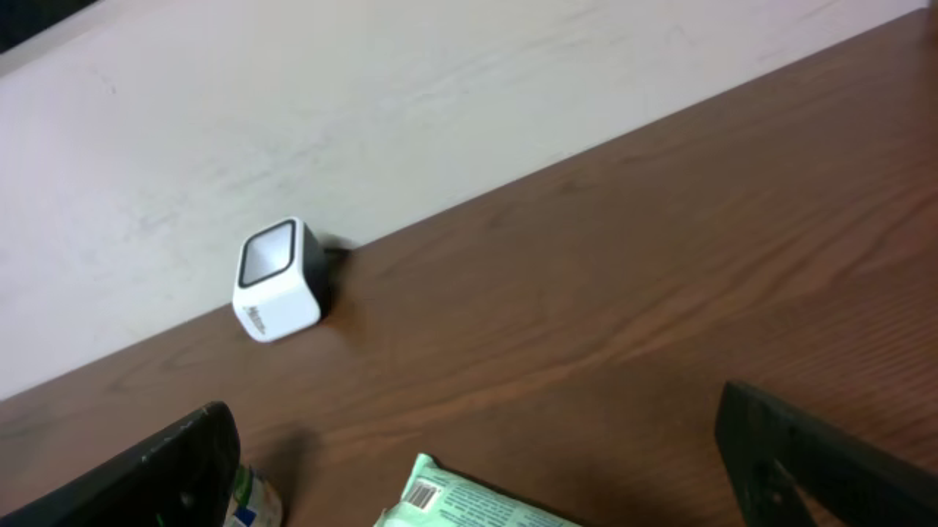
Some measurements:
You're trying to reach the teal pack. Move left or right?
Left.

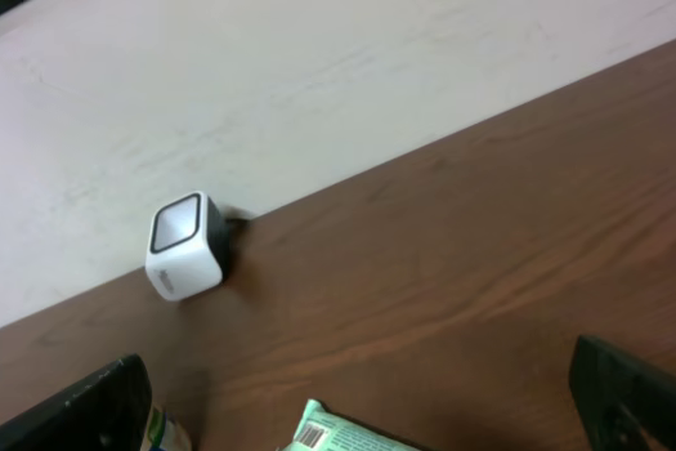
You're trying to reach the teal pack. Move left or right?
Left.

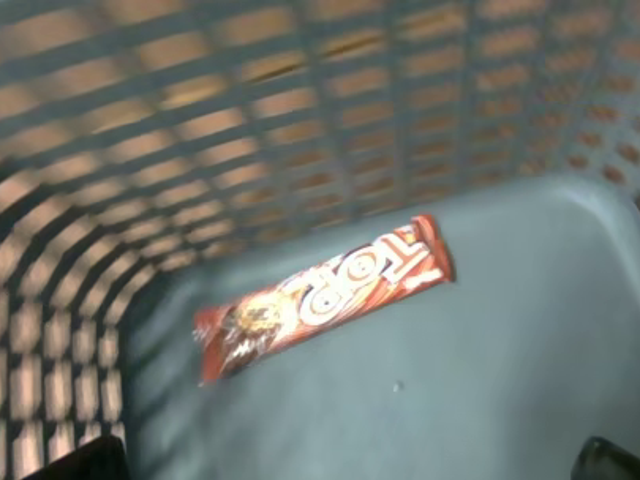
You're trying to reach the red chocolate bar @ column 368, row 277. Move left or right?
Right.

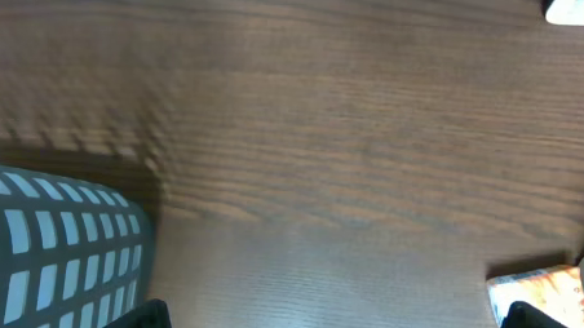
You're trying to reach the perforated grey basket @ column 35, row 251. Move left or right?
Left.

